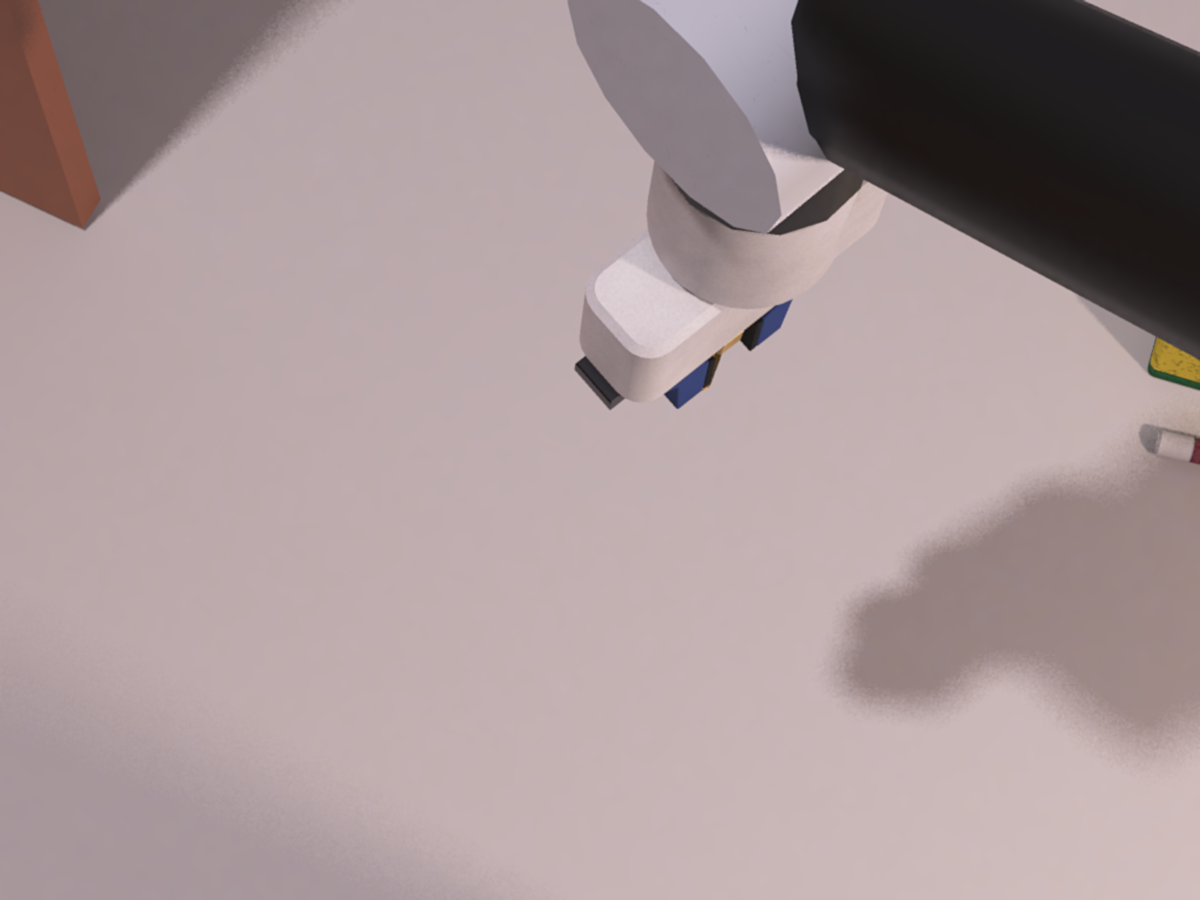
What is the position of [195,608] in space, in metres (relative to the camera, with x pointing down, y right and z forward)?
(0.058, -0.149, 1.191)

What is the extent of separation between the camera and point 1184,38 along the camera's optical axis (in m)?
1.28

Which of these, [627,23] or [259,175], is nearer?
[627,23]

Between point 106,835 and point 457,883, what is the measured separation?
0.13 m

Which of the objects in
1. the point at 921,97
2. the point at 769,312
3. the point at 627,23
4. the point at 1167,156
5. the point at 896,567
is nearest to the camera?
the point at 1167,156

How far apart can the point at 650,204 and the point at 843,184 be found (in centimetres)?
7.5

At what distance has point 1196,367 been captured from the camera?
3.960 ft

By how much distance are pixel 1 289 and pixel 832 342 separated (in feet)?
1.04

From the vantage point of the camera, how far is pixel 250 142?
1260 mm

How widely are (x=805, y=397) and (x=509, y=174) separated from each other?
146 millimetres

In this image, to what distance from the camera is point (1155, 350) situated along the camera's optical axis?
3.970ft

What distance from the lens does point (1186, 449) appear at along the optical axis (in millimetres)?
1207

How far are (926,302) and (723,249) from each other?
18.75 inches

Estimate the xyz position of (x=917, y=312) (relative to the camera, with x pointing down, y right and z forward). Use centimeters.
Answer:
(-5.2, 12.1, 123.6)

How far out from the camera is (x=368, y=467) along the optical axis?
3.976 ft

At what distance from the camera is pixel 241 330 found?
4.041 feet

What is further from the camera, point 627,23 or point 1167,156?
point 627,23

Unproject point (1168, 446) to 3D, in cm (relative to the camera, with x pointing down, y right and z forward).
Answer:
(-0.1, 21.2, 120.8)

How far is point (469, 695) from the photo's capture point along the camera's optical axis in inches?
46.46

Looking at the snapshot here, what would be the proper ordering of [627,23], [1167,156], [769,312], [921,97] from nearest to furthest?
[1167,156] < [921,97] < [627,23] < [769,312]

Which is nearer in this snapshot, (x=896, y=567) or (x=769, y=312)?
(x=769, y=312)

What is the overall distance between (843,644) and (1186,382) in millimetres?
167

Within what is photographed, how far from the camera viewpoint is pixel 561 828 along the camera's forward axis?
1.16 meters
